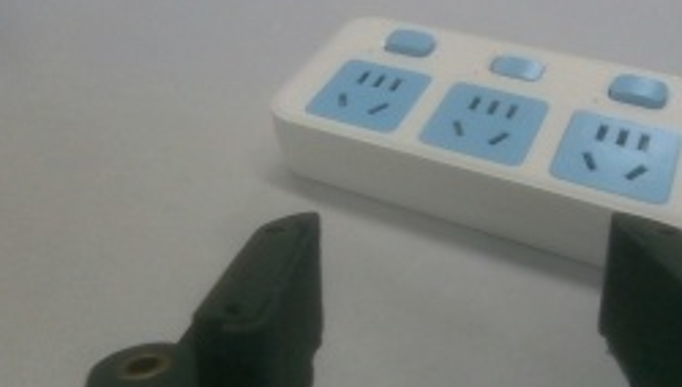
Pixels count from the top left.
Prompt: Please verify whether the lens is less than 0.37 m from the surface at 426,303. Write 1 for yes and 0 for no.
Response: 1

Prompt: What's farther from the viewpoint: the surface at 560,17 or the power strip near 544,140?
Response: The surface at 560,17.

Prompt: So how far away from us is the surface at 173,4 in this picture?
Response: Approximately 0.327 m.

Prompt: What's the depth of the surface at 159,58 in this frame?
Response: Approximately 0.292 m.

